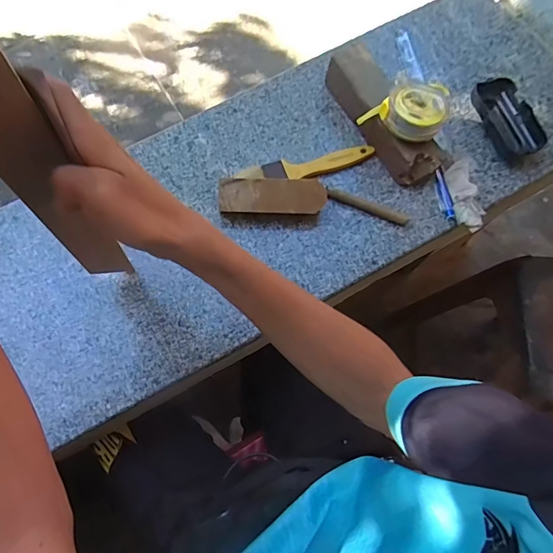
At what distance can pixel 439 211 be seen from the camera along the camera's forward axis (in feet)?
1.78

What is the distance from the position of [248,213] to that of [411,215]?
19.7 centimetres

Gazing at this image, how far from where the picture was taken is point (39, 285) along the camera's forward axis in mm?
464

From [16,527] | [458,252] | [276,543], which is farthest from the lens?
[458,252]

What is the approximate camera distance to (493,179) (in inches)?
22.32

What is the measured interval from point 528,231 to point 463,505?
124.3 centimetres

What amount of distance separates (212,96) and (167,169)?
47.41 inches

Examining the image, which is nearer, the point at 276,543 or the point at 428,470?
the point at 428,470

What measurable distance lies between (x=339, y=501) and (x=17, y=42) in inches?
77.67

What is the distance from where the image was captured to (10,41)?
1610mm

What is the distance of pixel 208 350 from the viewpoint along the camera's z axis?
45.5 centimetres

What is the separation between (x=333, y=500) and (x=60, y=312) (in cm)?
35.2

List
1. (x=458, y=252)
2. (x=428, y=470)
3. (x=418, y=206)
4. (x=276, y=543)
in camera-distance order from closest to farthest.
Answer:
(x=428, y=470)
(x=276, y=543)
(x=418, y=206)
(x=458, y=252)

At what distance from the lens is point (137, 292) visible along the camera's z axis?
47.3 cm

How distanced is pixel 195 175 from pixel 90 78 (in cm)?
138.7

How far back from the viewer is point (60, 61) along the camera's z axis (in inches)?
65.31

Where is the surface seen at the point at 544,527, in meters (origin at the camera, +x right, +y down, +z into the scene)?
(0.121, 0.117, 0.195)

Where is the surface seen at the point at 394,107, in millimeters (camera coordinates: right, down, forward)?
(125, -181, 505)

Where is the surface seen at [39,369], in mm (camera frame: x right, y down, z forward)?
(-266, 106, 427)

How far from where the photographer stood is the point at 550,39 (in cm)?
65.2

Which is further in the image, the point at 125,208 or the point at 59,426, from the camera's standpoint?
the point at 59,426

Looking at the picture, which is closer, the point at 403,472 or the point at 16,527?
the point at 16,527

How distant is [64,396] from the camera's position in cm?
41.9
